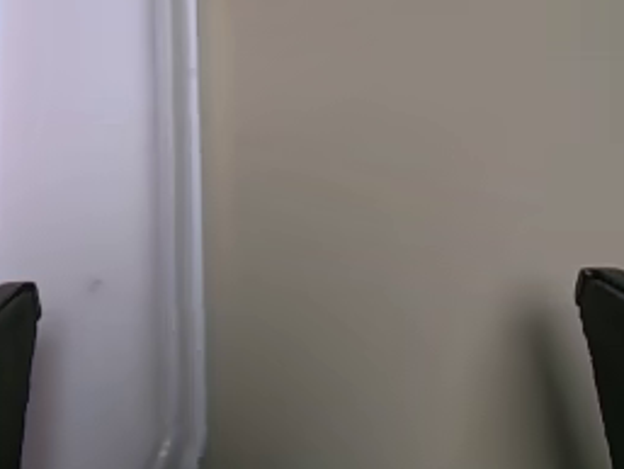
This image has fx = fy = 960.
Operator: What's the z-distance of the spot at 234,10 from the camera?
[A] 11.1 in [B] 19.9 in [C] 6.2 in
Robot: C
Operator: Depth to the spot at 617,380, please.
[A] 2.4 in [B] 15.4 in [C] 8.3 in [D] 4.4 in
Robot: D
Operator: Need depth of the spot at 76,212 from the camera.
[A] 11.0 in [B] 5.7 in
Robot: B
Operator: please estimate depth for the spot at 372,185
[A] 3.0 in [B] 11.0 in [C] 5.8 in [D] 20.9 in
Robot: C
Operator: Between the spot at 234,10 and the spot at 372,185, what's the distance?
[A] 1.5 in [B] 0.8 in
Robot: A
Operator: From the camera's point of view, is the spot at 530,426 more than 4 in away?
[A] Yes [B] No
Robot: A
